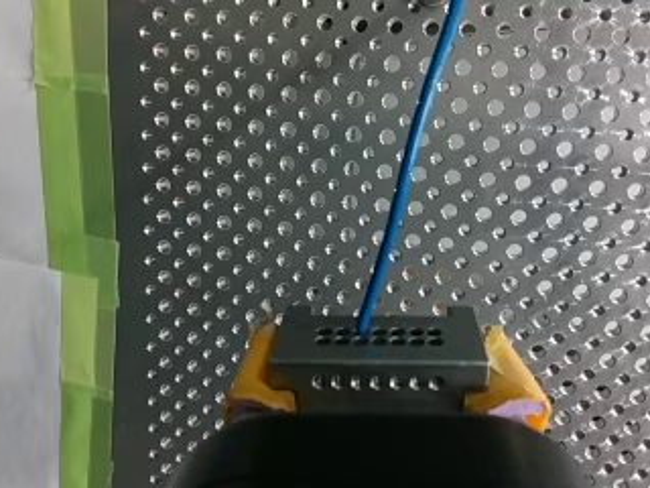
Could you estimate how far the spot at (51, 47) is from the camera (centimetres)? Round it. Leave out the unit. 40
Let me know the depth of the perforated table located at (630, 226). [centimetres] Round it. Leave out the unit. 33
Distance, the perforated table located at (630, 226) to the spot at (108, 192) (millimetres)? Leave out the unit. 319
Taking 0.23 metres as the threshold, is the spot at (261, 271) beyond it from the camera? yes
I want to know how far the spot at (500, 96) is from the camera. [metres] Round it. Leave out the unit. 0.34
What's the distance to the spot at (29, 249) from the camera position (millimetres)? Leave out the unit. 430
